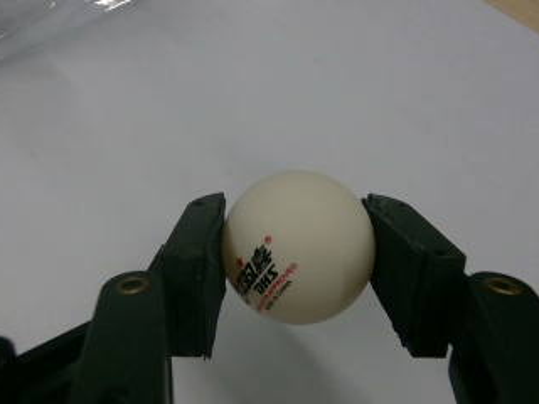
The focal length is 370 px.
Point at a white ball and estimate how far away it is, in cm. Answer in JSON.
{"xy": [298, 238], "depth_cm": 7.3}
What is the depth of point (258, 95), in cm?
20.0
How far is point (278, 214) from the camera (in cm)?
7.6
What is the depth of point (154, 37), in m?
0.21
